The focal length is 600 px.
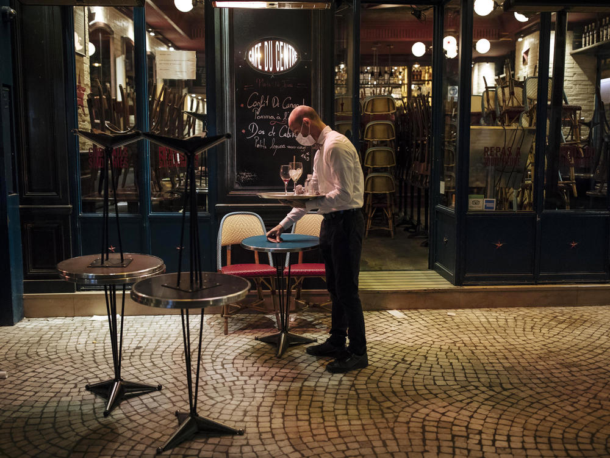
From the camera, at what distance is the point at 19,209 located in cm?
584

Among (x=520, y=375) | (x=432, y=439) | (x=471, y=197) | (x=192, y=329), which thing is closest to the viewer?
(x=432, y=439)

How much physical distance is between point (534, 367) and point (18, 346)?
4.19 meters

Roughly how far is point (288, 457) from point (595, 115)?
16.8 feet

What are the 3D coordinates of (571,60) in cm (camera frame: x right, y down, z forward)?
(280, -177, 629)

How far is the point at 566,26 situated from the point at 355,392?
458 cm

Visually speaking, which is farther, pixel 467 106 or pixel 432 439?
pixel 467 106

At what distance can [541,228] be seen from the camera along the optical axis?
6.39 m

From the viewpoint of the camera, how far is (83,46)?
589 cm

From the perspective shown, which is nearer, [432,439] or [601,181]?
[432,439]

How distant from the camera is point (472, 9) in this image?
609cm

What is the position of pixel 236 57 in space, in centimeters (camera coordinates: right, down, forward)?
(-67, -169, 589)

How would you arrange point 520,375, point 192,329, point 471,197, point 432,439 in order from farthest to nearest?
point 471,197, point 192,329, point 520,375, point 432,439

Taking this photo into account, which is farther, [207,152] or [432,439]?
[207,152]

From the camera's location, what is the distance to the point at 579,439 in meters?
3.47

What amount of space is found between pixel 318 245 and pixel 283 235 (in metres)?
0.60

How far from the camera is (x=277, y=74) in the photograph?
19.5 feet

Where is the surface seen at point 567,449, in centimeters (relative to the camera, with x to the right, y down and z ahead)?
(147, 123, 335)

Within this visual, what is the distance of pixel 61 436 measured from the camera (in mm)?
3480

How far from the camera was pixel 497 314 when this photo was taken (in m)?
6.06

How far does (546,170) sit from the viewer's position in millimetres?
6434

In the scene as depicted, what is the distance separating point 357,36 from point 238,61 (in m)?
1.18

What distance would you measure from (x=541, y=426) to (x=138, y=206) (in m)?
4.25
